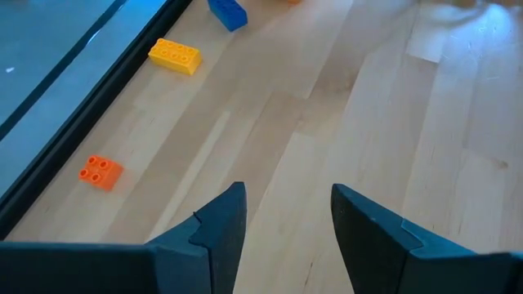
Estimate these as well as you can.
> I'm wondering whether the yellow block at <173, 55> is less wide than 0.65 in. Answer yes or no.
No
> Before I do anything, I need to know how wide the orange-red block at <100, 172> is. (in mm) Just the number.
38
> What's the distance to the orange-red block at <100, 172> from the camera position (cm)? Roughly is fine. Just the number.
30
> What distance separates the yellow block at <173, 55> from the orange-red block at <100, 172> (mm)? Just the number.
179
